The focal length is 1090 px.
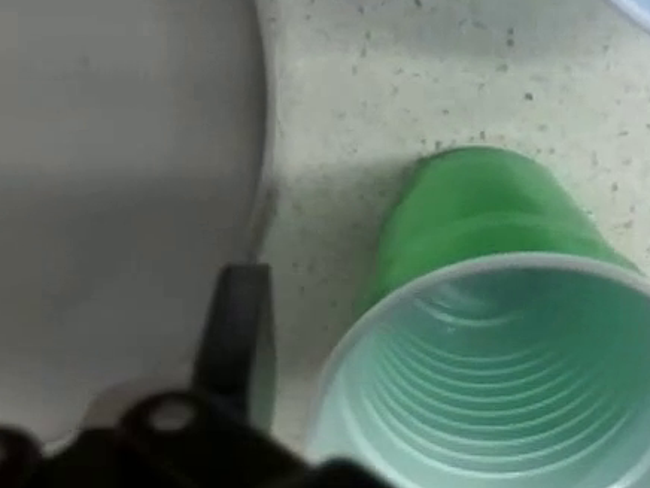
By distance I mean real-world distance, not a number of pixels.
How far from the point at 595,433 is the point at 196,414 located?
16.8 cm

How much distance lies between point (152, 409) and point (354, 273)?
0.738 feet

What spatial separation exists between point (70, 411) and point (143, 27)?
0.128m

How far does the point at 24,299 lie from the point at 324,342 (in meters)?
0.095

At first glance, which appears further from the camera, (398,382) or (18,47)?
(18,47)

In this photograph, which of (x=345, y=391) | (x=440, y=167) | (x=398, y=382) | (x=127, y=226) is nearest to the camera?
(x=345, y=391)

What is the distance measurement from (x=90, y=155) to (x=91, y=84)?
22 mm

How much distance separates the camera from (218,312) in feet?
0.463

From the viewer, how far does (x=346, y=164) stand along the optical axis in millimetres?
326

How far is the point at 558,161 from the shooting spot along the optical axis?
32.3cm

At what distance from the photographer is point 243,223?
0.331m

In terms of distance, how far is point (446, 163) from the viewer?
30.8 cm

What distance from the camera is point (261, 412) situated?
13.9 cm

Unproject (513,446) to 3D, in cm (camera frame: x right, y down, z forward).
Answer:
(4.6, 5.0, 26.9)

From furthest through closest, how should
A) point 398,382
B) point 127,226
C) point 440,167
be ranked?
point 127,226
point 440,167
point 398,382

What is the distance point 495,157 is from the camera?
0.308m

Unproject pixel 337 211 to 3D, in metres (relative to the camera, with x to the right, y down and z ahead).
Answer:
(0.004, -0.010, 0.332)

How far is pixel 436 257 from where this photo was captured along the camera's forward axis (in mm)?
223

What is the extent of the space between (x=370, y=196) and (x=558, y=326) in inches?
2.74

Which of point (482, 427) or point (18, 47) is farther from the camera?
point (18, 47)

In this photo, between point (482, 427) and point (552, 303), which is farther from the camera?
point (552, 303)

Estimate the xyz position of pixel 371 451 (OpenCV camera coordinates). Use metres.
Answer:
(0.011, 0.047, 0.250)

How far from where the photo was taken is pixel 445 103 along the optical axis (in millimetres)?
318
